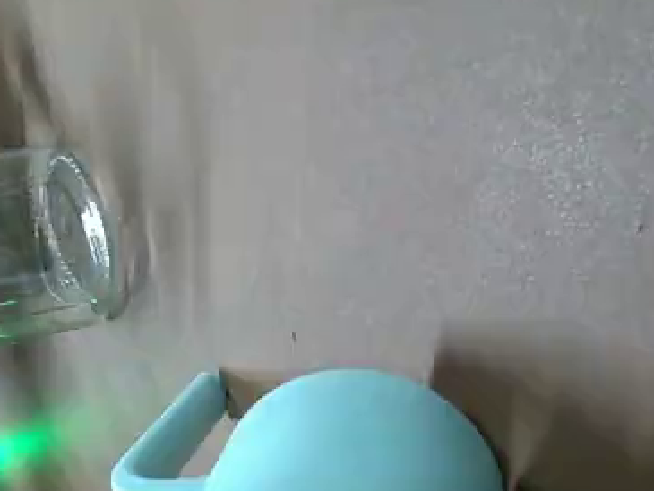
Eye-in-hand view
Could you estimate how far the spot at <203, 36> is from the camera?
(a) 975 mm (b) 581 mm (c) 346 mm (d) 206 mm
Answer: (d)
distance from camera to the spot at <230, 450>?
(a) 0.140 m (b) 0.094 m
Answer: (a)
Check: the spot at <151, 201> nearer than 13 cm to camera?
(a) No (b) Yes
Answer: (a)
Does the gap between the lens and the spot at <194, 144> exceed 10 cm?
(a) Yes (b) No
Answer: (a)
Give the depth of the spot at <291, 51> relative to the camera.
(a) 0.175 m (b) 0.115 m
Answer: (a)
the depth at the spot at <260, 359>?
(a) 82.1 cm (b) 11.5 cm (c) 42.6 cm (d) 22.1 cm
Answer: (d)
